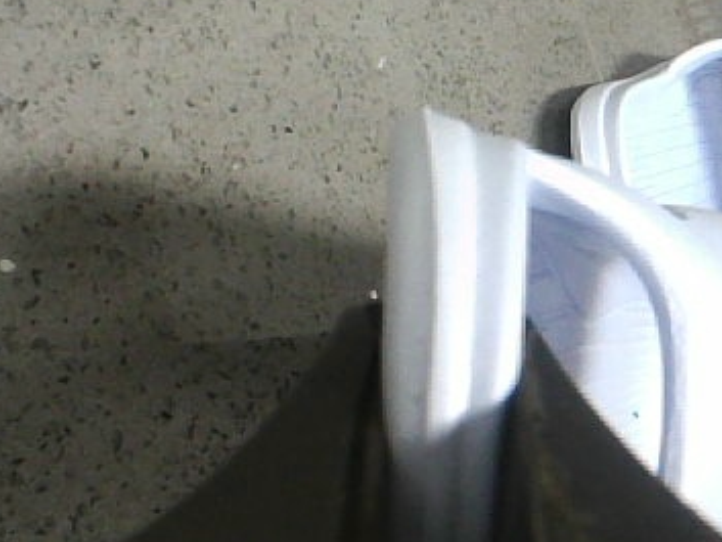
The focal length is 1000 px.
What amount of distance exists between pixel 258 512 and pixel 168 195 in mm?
176

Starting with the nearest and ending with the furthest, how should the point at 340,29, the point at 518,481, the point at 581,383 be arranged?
the point at 518,481
the point at 581,383
the point at 340,29

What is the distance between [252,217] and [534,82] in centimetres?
17.7

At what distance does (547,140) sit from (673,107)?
8.3cm

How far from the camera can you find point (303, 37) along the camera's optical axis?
11.70 inches

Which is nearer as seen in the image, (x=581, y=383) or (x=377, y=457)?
(x=377, y=457)

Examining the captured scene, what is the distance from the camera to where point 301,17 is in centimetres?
29.9

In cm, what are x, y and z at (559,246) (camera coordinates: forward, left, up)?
(16.9, -3.4, 0.4)

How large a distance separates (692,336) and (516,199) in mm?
52

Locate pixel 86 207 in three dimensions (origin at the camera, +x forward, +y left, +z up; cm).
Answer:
(22.8, 6.0, 1.4)

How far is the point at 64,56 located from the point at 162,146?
1.21 inches

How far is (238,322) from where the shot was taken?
25.1 cm

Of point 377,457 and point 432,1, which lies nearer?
point 377,457

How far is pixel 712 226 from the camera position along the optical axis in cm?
21.0

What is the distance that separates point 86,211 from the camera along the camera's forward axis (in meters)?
0.228

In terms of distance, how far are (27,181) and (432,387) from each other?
0.470ft

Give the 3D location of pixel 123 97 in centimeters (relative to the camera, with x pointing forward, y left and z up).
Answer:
(24.3, 5.7, 4.2)

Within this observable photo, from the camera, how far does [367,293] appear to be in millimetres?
288

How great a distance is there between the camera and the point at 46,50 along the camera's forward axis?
0.757ft

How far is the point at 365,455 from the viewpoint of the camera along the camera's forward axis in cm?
9.3

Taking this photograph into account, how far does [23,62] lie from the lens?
0.742 feet

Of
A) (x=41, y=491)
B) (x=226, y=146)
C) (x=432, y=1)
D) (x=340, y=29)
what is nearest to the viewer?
(x=41, y=491)

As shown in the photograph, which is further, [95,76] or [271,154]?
[271,154]
